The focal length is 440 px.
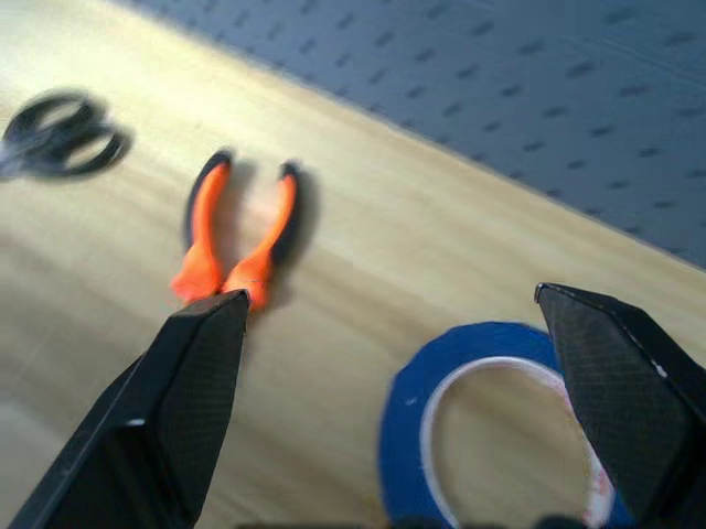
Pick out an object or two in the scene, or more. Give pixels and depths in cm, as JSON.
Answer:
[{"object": "blue tape", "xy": [496, 434], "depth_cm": 20.2}]

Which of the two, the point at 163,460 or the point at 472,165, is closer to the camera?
the point at 163,460

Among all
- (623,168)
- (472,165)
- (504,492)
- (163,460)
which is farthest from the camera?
(472,165)

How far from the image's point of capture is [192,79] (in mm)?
280

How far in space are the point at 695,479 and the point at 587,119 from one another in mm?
204

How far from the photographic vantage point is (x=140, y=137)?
25.6 centimetres

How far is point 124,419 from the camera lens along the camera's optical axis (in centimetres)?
6.0

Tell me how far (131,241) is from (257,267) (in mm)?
71

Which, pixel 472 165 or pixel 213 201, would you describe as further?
pixel 472 165

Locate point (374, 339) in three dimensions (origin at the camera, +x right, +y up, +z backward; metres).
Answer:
(0.014, -0.038, -0.219)

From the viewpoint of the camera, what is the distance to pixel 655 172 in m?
0.226

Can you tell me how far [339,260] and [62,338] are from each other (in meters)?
0.140

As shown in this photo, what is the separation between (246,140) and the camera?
0.864ft

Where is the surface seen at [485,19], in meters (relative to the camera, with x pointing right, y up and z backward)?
(0.065, 0.115, -0.201)

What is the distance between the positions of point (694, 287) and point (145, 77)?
365mm

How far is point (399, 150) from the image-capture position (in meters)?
0.275

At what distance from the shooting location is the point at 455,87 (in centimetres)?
23.7

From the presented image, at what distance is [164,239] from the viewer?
229mm
